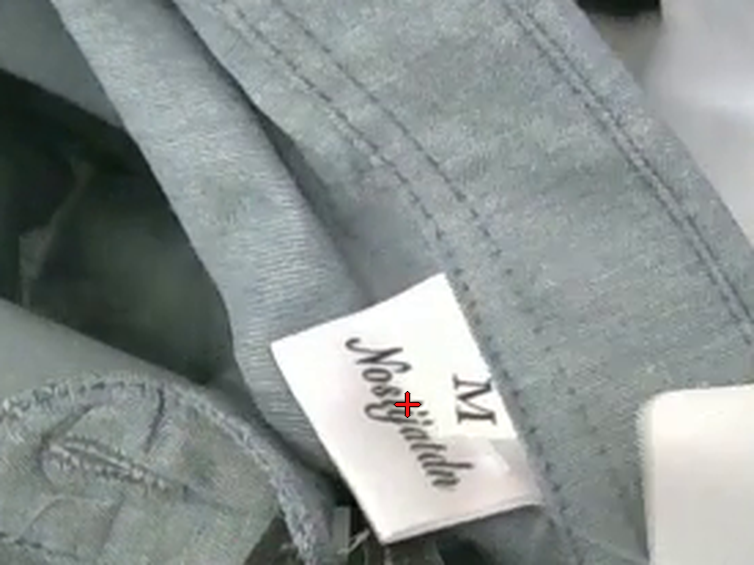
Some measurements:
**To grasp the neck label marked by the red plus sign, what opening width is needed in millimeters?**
21 mm

